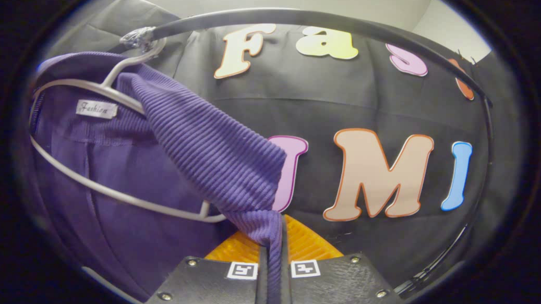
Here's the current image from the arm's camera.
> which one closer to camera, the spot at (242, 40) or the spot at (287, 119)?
spot at (287, 119)
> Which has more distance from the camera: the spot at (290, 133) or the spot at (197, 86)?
spot at (197, 86)
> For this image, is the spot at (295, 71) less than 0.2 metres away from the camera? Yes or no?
No.
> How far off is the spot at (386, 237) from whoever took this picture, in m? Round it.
0.37
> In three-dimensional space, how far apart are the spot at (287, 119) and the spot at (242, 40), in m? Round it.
0.49
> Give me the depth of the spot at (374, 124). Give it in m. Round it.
0.41
